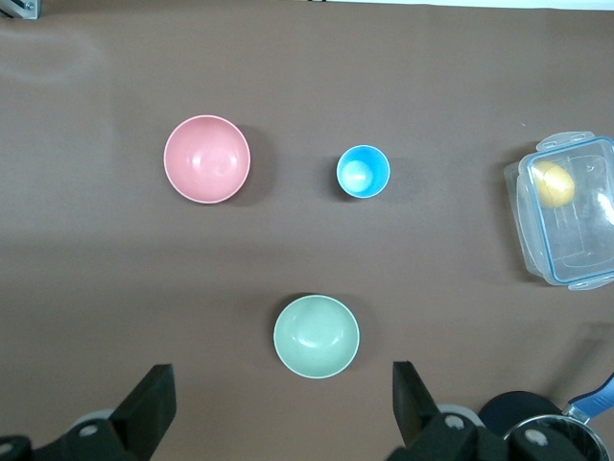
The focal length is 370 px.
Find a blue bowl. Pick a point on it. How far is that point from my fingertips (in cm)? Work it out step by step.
Where the fingertips would meet: pixel (284, 367), depth ≈ 16.4 cm
Blue bowl: pixel (363, 168), depth ≈ 60.3 cm
Forward = object depth - fingertip depth = 60.3 - 16.4 = 43.9 cm
Right of the fingertips ≈ 9.8 cm
Down from the fingertips ≈ -16.3 cm
Straight-line distance = √(forward² + right² + down²) = √(43.9² + 9.8² + (-16.3)²) = 47.8 cm
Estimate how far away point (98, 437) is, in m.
0.099
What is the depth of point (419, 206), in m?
0.615
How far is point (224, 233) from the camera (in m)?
0.628
